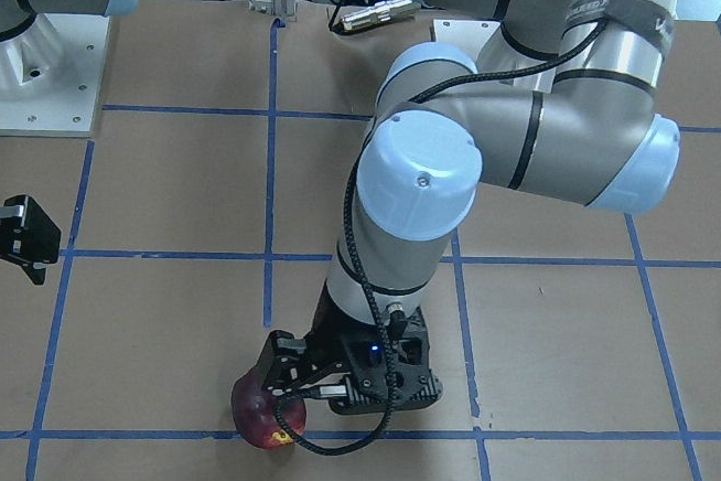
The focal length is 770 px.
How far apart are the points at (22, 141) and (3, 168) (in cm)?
4.6
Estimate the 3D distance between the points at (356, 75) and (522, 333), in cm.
46.8
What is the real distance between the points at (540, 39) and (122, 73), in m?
0.586
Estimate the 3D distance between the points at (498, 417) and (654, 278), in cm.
29.6
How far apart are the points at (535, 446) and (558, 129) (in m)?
0.423
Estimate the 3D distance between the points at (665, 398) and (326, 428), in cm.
40.0
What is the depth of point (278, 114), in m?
1.092
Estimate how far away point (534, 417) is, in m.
0.880
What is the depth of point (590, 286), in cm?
97.4
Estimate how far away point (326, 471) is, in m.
0.837
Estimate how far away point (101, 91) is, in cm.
109.5
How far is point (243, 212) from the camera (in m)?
1.000
